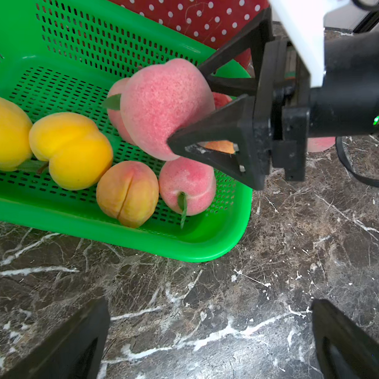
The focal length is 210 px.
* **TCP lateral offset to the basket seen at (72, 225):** left by 0.117 meters
